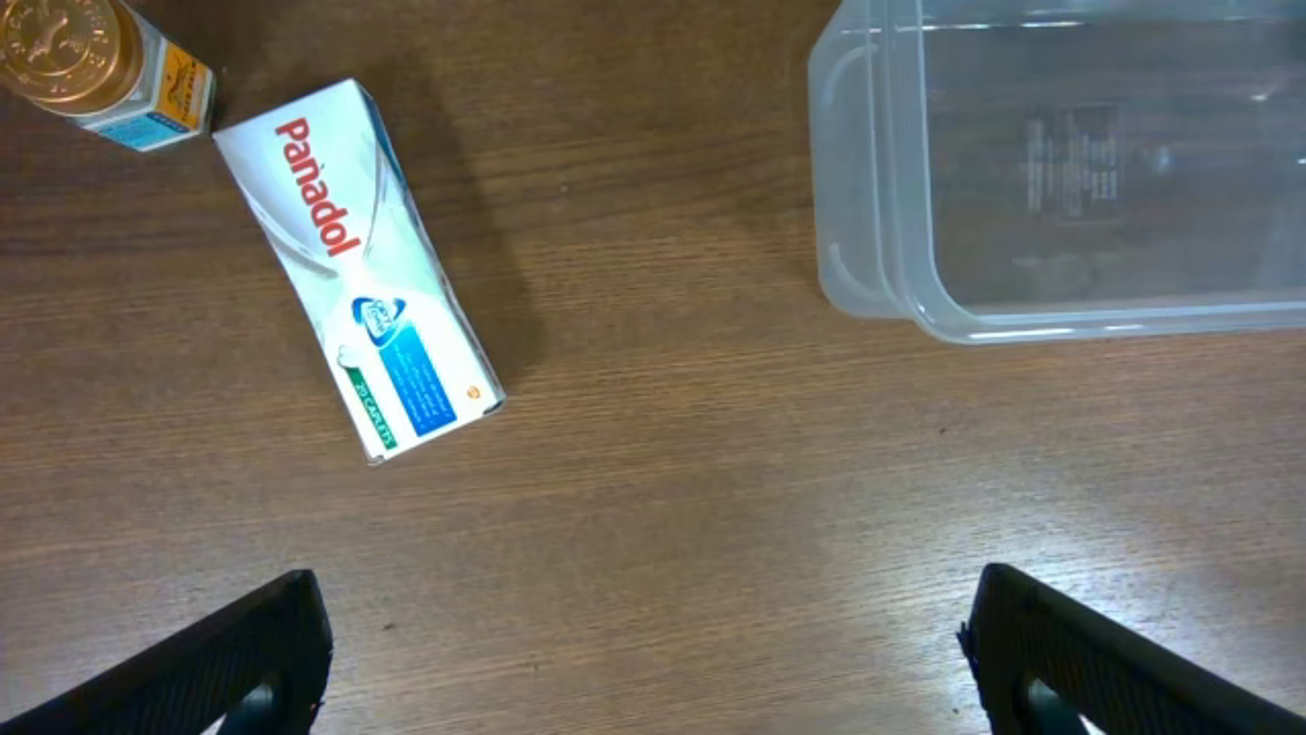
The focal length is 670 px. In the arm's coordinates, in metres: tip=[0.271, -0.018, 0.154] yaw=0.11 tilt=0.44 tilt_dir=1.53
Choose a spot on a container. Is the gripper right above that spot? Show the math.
Container: at (1058, 139)
Spot straight below the gripper: (623, 444)
Error right in the picture ≈ 0.180 m
Error up in the picture ≈ 0.126 m
Picture right, in the arm's axes = (cos(yaw), sin(yaw)) = (cos(0.11), sin(0.11)) = (0.994, 0.110)
Picture up, in the arm's axes = (-sin(yaw), cos(yaw)) = (-0.110, 0.994)
Move = error right · picture right + error up · picture up = 0.180 · (0.994, 0.110) + 0.126 · (-0.110, 0.994) = (0.165, 0.145) m
New position = tip + move = (0.271, -0.018) + (0.165, 0.145) = (0.436, 0.127) m
Length of the move = √(0.165² + 0.145²) = 0.220 m
Lined up (within 0.02 m)? 0.220 ≥ 0.02, so no
